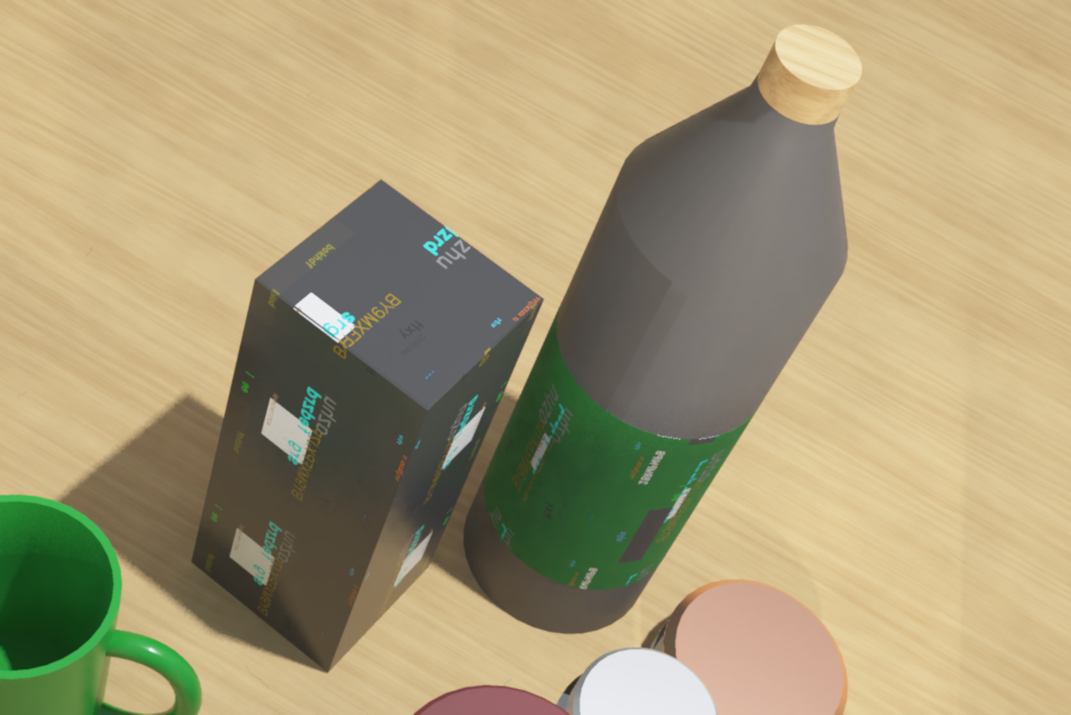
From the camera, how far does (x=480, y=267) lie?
2.053 feet

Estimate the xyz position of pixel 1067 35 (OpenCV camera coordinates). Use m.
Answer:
(0.355, -0.215, 1.156)

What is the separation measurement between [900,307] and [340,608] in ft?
1.33

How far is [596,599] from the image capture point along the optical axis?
2.457ft

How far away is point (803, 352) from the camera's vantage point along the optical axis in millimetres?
915

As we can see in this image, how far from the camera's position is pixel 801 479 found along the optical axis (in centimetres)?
86.1

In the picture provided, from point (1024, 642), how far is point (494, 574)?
0.27 m

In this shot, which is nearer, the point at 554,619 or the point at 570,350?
the point at 570,350

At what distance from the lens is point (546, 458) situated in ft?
2.27

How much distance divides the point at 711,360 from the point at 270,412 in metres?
0.16

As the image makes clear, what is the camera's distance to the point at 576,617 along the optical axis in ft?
2.49

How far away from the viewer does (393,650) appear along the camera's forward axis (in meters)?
0.74

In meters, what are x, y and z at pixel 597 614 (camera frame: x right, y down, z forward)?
(0.027, 0.113, 0.762)

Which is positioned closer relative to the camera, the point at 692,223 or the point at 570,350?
the point at 692,223

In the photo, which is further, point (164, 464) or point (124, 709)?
point (164, 464)

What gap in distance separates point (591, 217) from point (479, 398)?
1.026 ft

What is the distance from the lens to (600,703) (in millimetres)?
627
